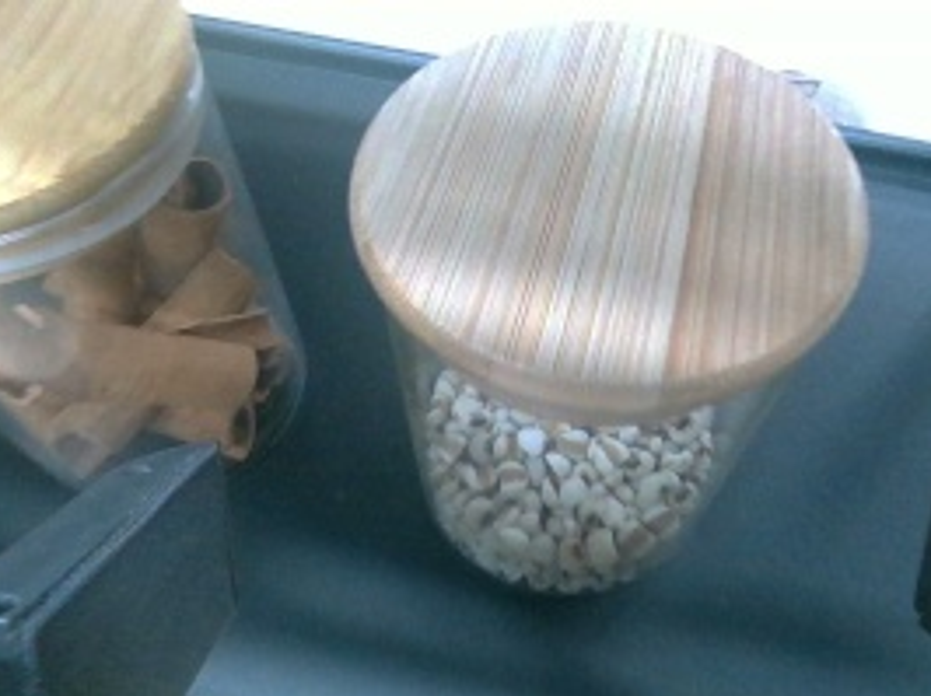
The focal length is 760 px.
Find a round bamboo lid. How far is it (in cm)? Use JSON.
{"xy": [607, 204], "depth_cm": 9.7}
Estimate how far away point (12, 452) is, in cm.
17.3
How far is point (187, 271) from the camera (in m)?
0.12
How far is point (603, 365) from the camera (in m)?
0.09
